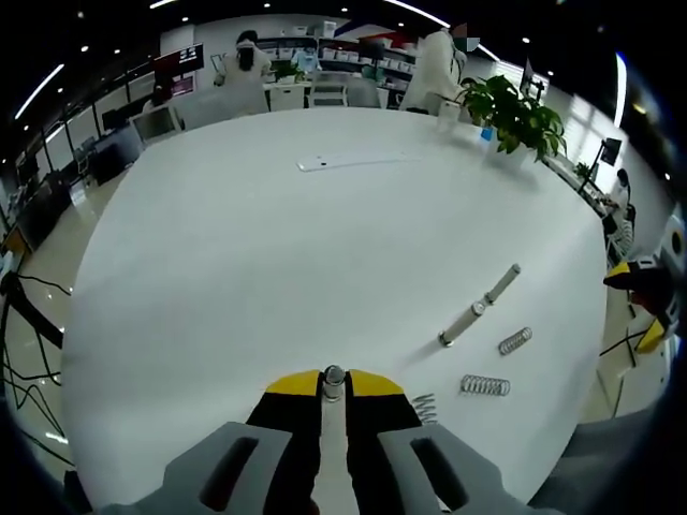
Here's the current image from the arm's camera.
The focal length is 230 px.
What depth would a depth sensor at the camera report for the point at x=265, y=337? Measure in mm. The depth is 180 millimeters.
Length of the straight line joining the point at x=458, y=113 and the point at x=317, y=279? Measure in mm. Estimated: 905 millimeters.
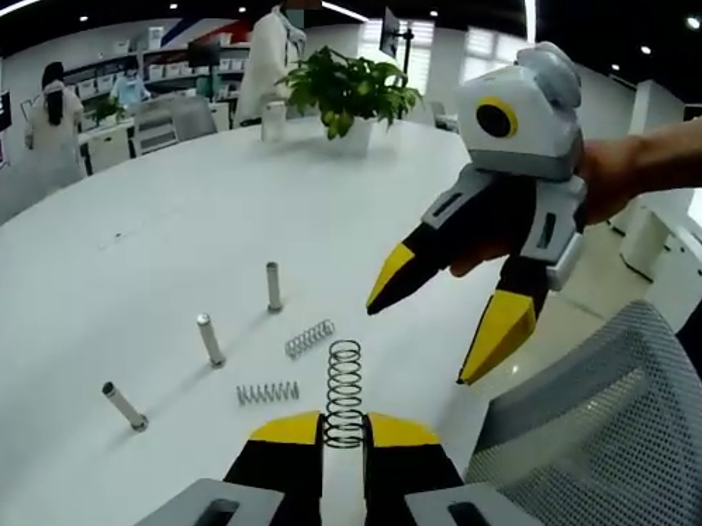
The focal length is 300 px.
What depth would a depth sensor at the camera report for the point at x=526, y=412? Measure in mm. The depth is 198 millimeters.
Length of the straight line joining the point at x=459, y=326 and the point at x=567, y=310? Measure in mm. Estimated: 1912 millimeters.
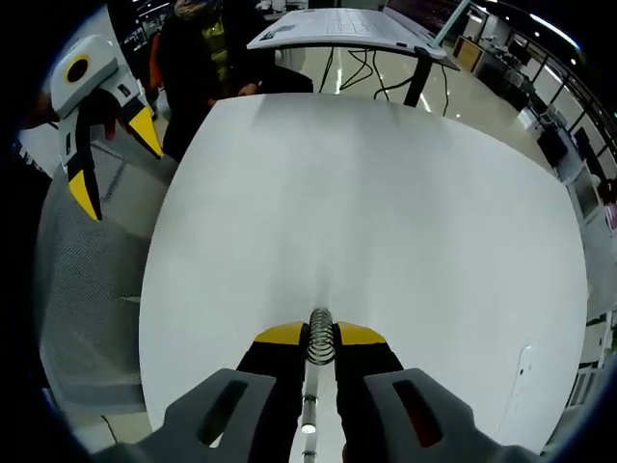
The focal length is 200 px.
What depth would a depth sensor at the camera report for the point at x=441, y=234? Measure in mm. The depth is 219 millimeters.
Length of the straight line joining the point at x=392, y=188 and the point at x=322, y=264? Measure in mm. Estimated: 131 millimeters.
